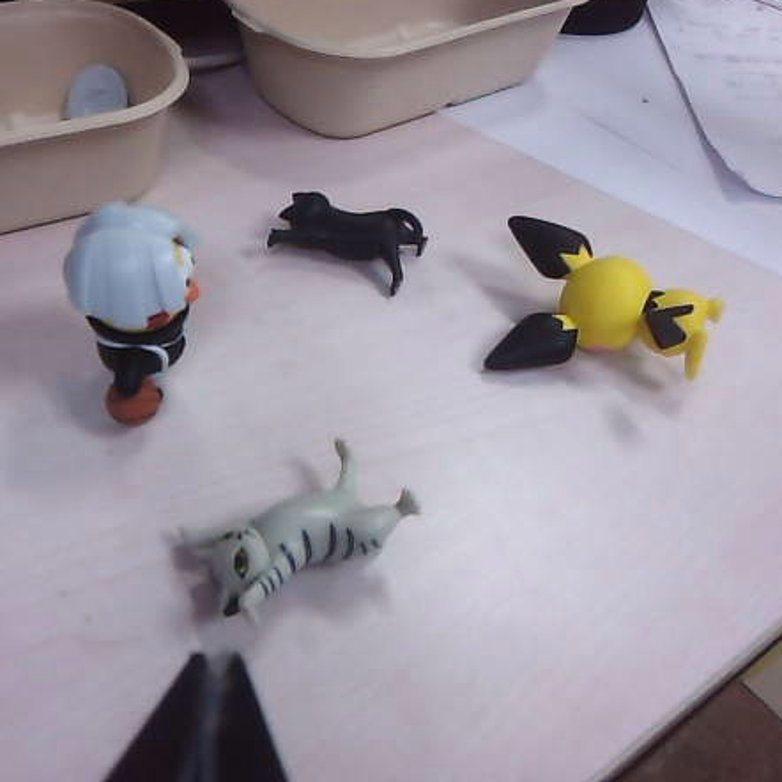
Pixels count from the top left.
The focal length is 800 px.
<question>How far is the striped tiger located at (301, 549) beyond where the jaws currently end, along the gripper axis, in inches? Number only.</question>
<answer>3.4</answer>
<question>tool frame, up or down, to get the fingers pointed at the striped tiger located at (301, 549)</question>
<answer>down</answer>
